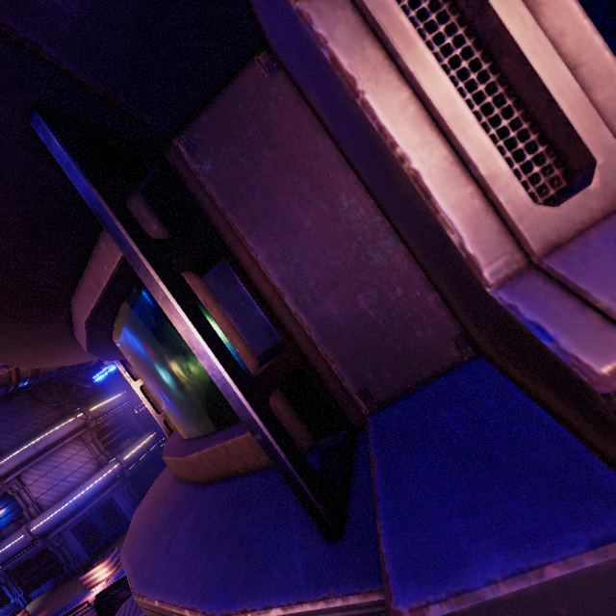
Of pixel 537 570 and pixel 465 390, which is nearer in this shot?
pixel 537 570

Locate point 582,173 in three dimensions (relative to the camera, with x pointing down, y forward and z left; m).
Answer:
(-0.25, 0.57, -0.51)

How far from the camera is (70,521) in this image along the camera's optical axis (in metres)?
20.7

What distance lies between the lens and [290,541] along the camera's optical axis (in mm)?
1071

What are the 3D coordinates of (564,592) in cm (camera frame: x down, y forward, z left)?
(48, 52, -43)

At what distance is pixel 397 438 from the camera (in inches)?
37.2

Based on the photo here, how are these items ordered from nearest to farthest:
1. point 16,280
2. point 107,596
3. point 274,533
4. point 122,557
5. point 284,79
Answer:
1. point 284,79
2. point 274,533
3. point 16,280
4. point 122,557
5. point 107,596

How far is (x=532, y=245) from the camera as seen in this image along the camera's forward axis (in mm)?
562

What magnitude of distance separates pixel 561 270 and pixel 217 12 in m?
1.06

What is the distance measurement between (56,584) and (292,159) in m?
33.0

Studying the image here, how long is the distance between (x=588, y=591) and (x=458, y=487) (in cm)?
24

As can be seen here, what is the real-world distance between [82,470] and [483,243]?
29876 millimetres

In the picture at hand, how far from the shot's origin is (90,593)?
53.5ft

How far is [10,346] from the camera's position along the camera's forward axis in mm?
2148

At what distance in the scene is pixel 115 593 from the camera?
12422 mm

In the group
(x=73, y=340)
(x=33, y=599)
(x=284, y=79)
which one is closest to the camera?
(x=284, y=79)

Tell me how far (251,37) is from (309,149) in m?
0.36

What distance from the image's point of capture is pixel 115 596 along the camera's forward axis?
13125 mm

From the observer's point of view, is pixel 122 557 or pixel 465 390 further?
pixel 122 557

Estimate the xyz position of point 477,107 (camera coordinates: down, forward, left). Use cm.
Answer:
(-40, 61, -34)

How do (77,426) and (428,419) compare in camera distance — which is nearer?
(428,419)

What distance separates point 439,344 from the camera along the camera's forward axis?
1.02 m

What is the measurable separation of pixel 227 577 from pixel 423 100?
1.58 metres
